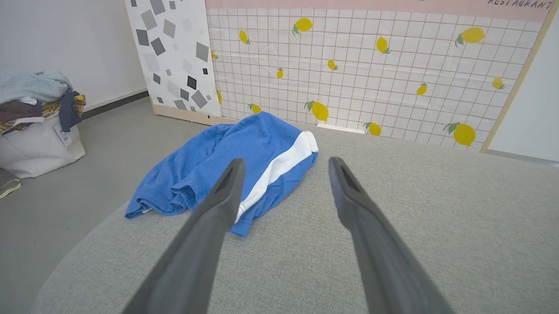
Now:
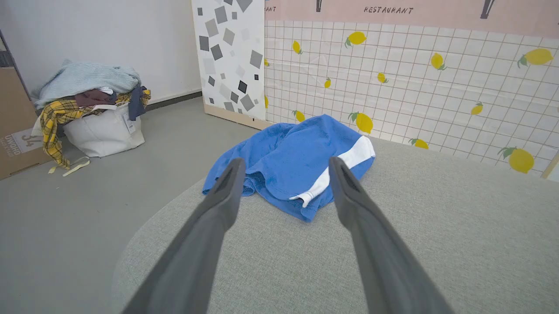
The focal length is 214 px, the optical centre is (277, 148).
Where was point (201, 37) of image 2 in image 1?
[138, 31]
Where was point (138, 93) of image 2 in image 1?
[69, 100]
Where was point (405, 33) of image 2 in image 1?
[349, 18]
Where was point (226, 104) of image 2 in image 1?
[176, 102]
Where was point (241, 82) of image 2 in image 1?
[189, 77]
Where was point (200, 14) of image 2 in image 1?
[134, 5]
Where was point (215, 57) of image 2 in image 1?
[158, 52]
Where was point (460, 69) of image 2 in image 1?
[403, 52]
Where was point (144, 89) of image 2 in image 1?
[76, 94]
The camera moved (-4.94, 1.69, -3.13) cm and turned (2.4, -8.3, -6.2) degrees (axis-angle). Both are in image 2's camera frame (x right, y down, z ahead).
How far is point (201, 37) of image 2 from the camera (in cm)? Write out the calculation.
Match in image 1: (138, 31)
Lens distortion: small
With the camera's turn undone = (138, 31) rotated by (-2.4, 8.3, 6.2) degrees = (192, 39)
Parallax in x = 192 - 201 = -9 px, too small to triangulate
Estimated depth: about 127.8 cm
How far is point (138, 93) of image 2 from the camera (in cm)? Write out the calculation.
Match in image 1: (69, 100)
Lens distortion: too large to triangulate
Estimated depth: about 110.7 cm
